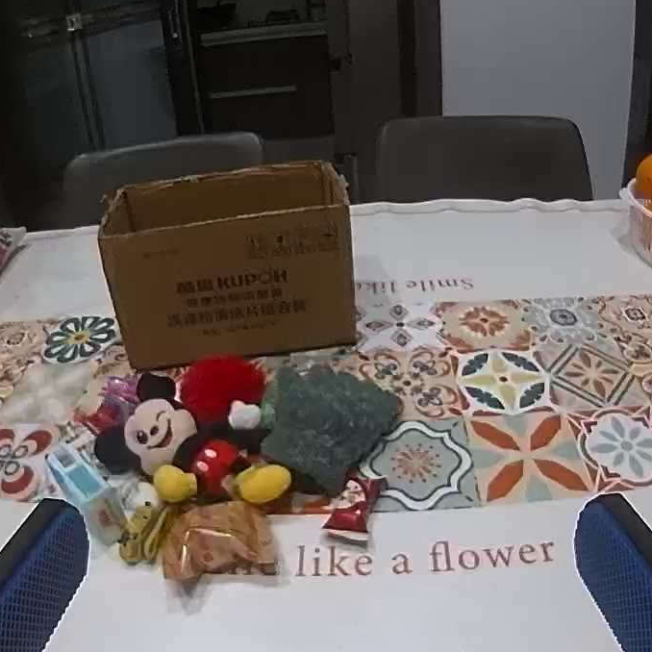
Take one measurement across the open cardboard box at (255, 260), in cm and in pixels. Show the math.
Real size ≈ 23.3 cm
Opposite edges: (106, 281), (352, 248)
Size in pixels = √((352 − 106)² + (281 − 248)²) = 248 px
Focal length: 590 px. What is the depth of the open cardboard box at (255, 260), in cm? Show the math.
Distance = focal length × real size ÷ size in pixels = 590 × 23.3 ÷ 248 = 55.4 cm
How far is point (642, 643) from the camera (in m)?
0.079
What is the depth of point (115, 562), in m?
0.400
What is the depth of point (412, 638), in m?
0.341
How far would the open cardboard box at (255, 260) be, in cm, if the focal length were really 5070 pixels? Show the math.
Distance = focal length × real size ÷ size in pixels = 5070 × 23.3 ÷ 248 = 476.3 cm
